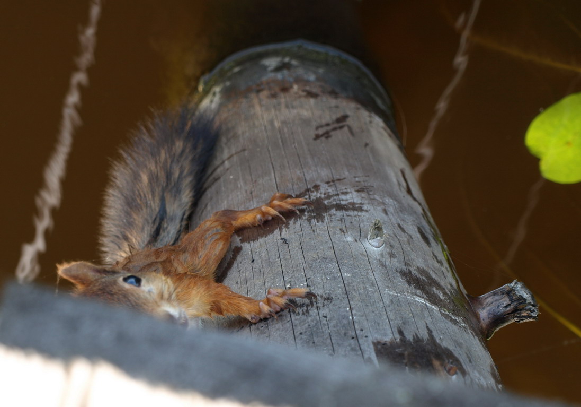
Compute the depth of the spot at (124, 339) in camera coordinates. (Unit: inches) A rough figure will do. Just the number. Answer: 13
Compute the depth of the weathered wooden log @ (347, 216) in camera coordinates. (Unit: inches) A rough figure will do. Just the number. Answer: 22
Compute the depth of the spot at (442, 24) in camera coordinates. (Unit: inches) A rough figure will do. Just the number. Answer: 32
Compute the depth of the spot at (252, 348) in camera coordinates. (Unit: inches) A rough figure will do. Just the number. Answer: 13
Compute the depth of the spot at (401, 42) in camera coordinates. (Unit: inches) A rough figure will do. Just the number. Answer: 32
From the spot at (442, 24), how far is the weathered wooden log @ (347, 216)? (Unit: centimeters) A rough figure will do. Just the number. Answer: 34
